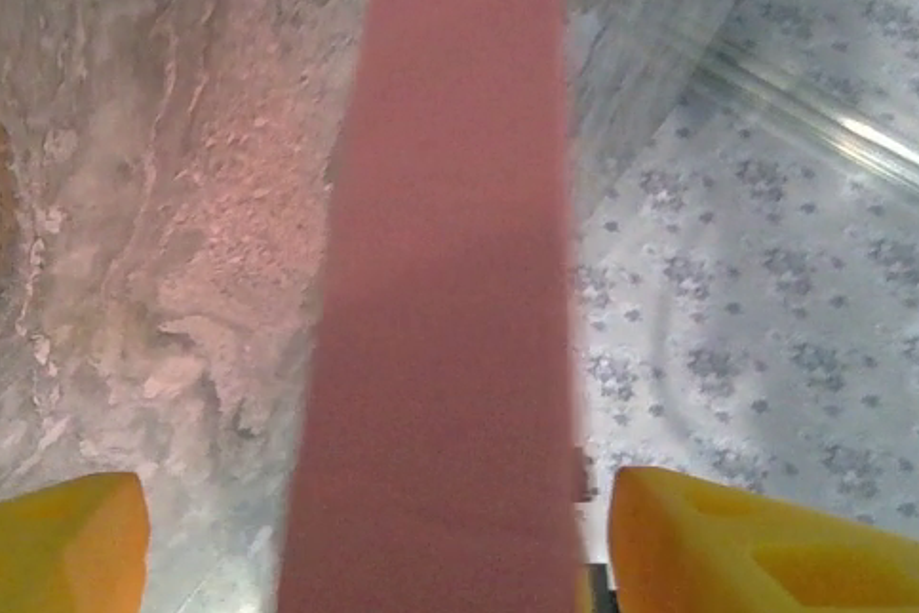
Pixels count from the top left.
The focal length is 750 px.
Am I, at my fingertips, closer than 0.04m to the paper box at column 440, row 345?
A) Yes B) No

A

